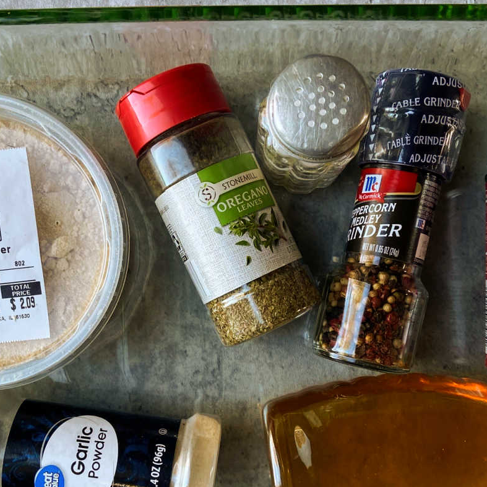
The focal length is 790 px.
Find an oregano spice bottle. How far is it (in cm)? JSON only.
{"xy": [216, 202], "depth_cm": 31.5}
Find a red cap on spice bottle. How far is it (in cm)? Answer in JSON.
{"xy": [169, 102], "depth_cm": 30.8}
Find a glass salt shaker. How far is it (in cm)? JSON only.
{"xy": [312, 122], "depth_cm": 29.4}
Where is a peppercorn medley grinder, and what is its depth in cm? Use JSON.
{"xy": [392, 221], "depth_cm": 32.7}
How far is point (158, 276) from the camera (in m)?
0.36
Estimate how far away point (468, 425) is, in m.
0.33
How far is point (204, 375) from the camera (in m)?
0.37
